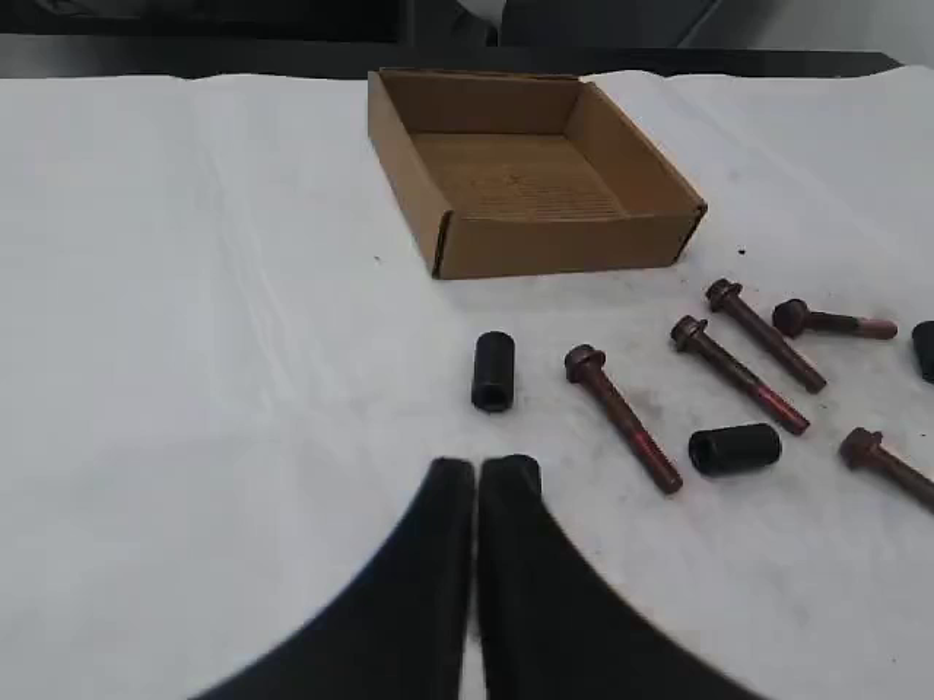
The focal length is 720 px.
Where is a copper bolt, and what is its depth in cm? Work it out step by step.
Location: (724, 292)
Endpoints: (712, 286), (825, 380)
Size in pixels = sqrt((825 - 712)^2 + (380 - 286)^2) = 147 px
Actual size: about 7.1 cm
Depth = focal length * actual size / size in pixels = 720 * 7.1 / 147 = 34.8 cm
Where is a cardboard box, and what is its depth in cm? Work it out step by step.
Location: (520, 174)
Endpoints: (387, 174), (679, 174)
Size in pixels = 679 - 387 = 292 px
Actual size: about 16.7 cm
Depth = focal length * actual size / size in pixels = 720 * 16.7 / 292 = 41.2 cm
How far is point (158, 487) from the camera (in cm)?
24.4
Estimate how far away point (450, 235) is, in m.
0.344
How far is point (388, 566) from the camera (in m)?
0.082
